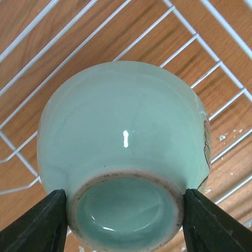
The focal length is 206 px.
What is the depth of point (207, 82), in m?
0.191
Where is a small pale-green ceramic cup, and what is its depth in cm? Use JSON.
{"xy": [123, 126], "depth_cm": 9.3}
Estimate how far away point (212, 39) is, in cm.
18.7
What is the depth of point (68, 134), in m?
0.099
